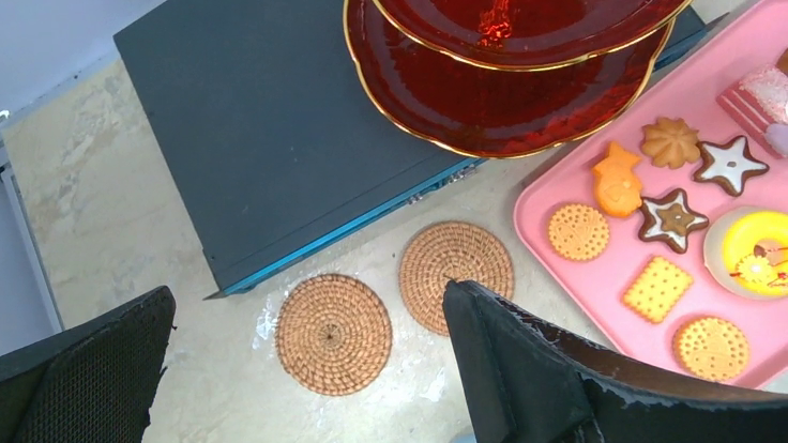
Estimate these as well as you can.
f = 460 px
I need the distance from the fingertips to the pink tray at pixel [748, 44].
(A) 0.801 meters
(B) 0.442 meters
B
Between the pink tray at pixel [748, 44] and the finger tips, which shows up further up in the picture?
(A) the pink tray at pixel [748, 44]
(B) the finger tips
A
